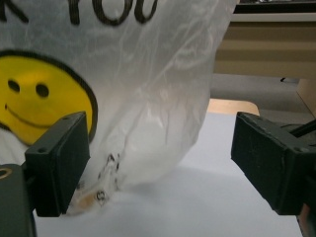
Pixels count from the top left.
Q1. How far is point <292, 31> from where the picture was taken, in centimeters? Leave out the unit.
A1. 133

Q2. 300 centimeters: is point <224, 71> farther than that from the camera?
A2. no

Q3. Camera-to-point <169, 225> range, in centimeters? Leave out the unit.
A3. 24

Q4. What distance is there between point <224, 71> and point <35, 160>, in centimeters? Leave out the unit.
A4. 160

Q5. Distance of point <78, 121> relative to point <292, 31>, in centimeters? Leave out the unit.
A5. 159

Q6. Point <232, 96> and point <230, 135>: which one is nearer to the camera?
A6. point <230, 135>

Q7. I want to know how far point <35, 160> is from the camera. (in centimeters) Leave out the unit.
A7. 7

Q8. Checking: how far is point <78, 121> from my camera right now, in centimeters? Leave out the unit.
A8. 10

